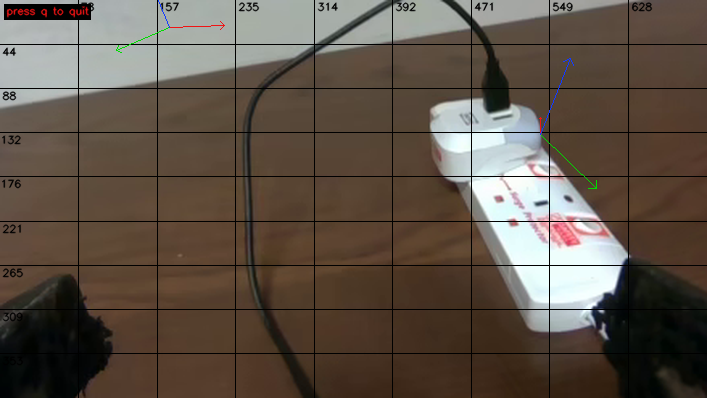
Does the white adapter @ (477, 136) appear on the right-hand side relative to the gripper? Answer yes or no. Yes
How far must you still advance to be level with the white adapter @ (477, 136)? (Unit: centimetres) About 22.8cm
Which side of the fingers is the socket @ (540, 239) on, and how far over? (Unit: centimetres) 11.1cm right
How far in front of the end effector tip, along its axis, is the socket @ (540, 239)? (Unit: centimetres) About 16.4cm
